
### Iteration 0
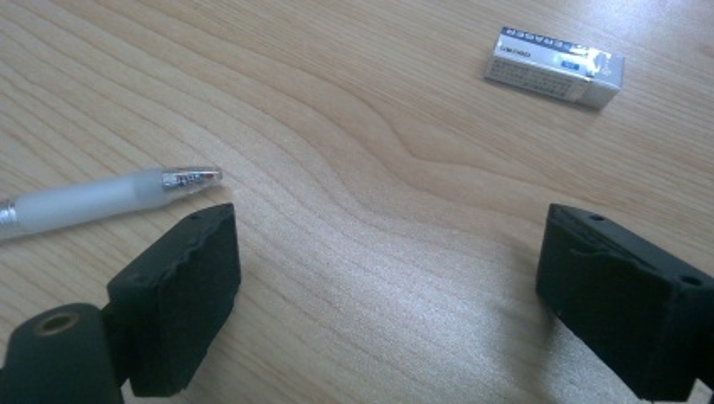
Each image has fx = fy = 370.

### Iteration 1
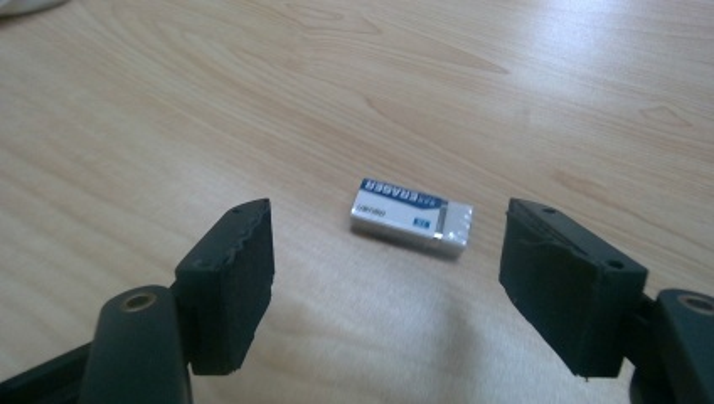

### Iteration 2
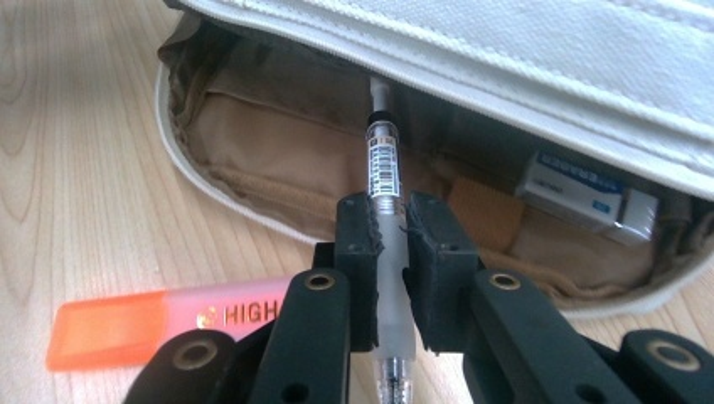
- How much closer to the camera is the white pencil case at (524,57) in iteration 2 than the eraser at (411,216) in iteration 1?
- 5.2cm.
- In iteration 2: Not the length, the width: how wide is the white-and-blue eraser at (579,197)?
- 1.9cm.
